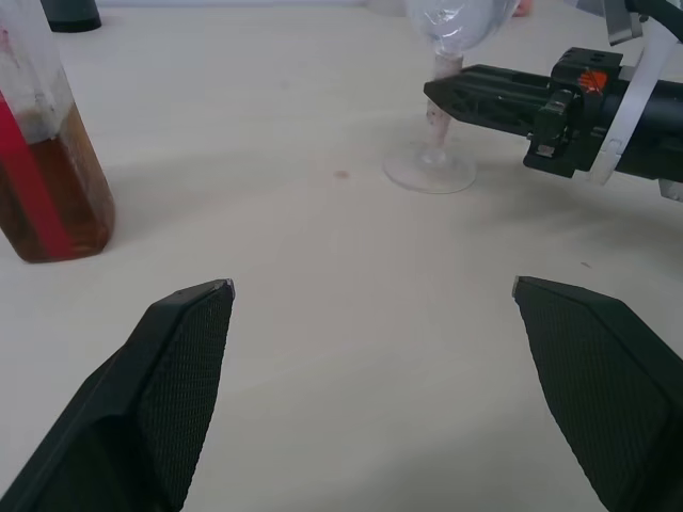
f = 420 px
how much farther is point [460, 98] compared to point [591, 371]
Answer in metres.
0.18 metres
Which is nearer to the camera, would you say: point [212, 299] or point [49, 152]?
point [212, 299]
For this photo, is point [512, 99] or point [27, 152] closer to the camera?
point [27, 152]
how far between point [49, 152] and point [212, 299]
Answer in metres.
0.16 metres
How far off is point [340, 161] from whoever took this picture, in metres?
0.31 metres
Can you estimate how far point [340, 161] is from point [512, 99], in metres?
0.12 metres
Please give distance of point [27, 152] from point [591, 371]. Answer in metres.
0.22 metres
